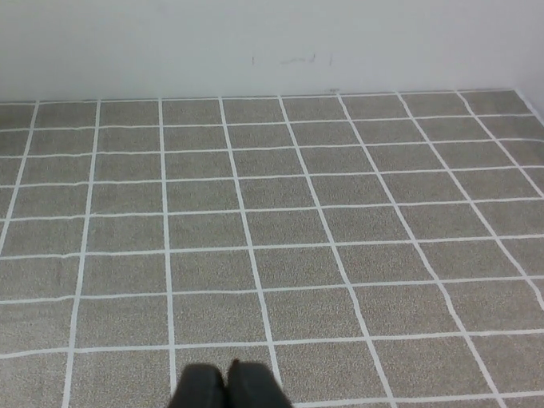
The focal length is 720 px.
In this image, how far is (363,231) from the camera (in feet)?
1.499

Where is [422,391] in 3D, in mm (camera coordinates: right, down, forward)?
(70, 88, 345)

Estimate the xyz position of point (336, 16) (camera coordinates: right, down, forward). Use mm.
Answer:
(51, -151, 600)

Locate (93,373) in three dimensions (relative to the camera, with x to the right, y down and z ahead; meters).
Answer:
(-0.085, 0.081, 0.339)

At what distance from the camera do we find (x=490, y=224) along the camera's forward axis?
0.473m

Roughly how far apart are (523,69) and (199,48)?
282 millimetres

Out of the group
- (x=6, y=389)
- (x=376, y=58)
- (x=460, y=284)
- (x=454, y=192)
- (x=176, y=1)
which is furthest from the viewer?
(x=376, y=58)

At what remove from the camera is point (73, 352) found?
349 millimetres

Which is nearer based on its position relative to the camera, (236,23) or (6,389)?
(6,389)

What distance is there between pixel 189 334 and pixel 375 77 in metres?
0.348

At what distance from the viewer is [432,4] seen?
1.997 ft

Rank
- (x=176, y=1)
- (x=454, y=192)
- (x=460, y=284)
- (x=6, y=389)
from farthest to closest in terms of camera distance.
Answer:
(x=176, y=1), (x=454, y=192), (x=460, y=284), (x=6, y=389)

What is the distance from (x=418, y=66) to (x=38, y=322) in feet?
1.339

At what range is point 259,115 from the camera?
0.595m

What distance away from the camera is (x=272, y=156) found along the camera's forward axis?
53.6 centimetres

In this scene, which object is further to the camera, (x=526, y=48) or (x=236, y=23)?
(x=526, y=48)

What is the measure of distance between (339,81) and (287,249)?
0.794 feet

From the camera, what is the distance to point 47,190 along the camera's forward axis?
476mm

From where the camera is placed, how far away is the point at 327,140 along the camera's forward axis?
56.1 centimetres

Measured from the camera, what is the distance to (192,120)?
0.580m

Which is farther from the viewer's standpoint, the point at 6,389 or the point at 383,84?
the point at 383,84

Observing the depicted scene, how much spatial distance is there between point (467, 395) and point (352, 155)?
9.30 inches

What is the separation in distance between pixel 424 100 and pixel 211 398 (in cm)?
56.3
